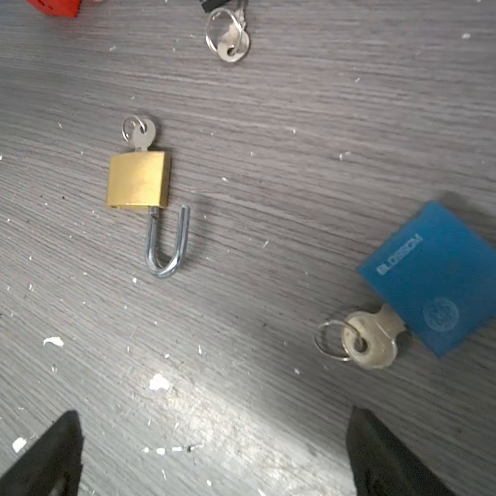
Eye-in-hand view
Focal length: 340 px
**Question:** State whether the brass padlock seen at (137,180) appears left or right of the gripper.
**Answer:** Left.

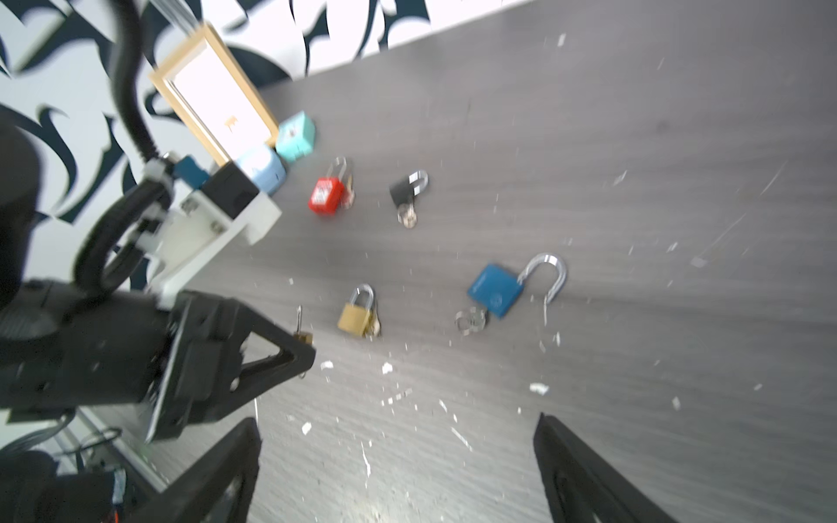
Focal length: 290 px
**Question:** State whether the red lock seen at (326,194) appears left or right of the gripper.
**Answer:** Left.

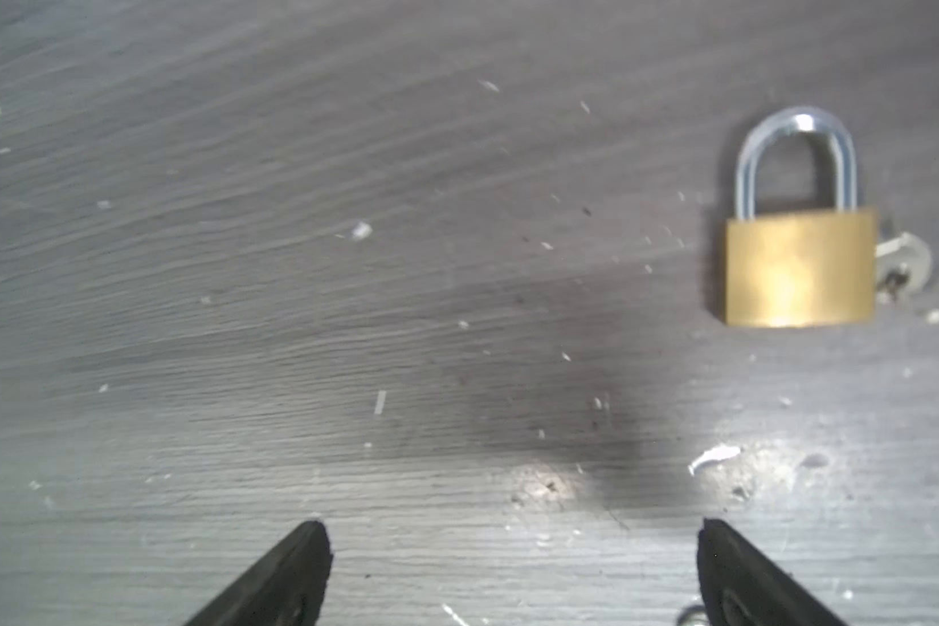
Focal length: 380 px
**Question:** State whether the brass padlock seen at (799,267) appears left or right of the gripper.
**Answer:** Right.

